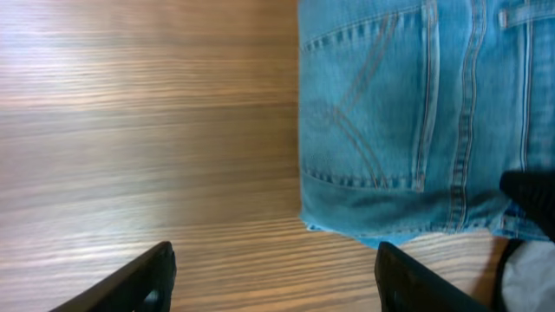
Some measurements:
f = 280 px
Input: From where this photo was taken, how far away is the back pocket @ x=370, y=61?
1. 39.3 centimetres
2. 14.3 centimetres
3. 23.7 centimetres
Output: 3
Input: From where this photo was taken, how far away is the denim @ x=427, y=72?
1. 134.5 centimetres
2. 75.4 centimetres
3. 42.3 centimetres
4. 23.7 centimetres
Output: 4
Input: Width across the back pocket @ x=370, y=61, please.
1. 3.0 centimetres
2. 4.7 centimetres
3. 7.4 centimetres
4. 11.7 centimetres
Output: 4
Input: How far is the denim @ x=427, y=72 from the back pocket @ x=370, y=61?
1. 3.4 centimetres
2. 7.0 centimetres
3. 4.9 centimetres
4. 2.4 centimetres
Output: 3
